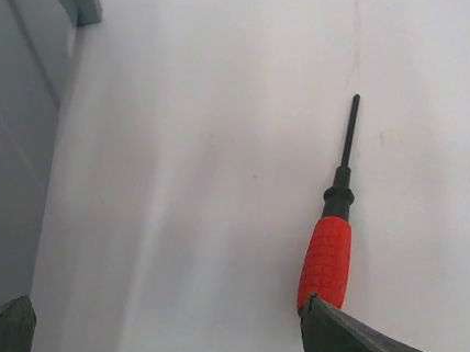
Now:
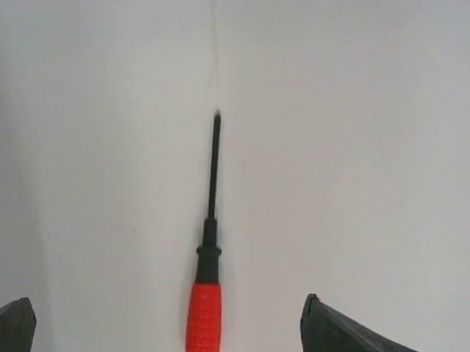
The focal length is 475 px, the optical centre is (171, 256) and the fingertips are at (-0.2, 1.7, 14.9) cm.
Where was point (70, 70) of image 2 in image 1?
[221, 59]
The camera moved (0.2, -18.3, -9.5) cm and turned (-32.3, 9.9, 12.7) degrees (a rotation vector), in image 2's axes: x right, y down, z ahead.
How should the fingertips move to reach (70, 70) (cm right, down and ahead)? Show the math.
Same point in image 1: (221, 59)
Lens distortion: small
With the camera's turn undone = (221, 59) rotated by (32.3, -9.9, -12.7) degrees = (27, -420)
Disparity in y = -420 - 70 = -490 px
Pixels from centre = -420 - 256 = -676 px
Depth = (focal length * move down - pixels from centre * move ahead) / disparity = (475 * (-18.3) - (-676) * (-9.5)) / (-490) = (-8692.5 - 6422) / (-490) = -15114.5 / (-490) = 30.8 cm
Right of the camera = (x - centre x) * depth / focal length = (70 - 171) * 30.8 / 475 = -6.5 cm
Down from the camera = (y - centre y) * depth / focal length = (70 - 256) * 30.8 / 475 = -12.1 cm
From the fingertips = (right, down, depth) - fingertips = (-6.5, -12.1, 30.8) - (-0.2, 1.7, 14.9) = (-6.3, -13.8, 15.9) cm
Between the fingers? no
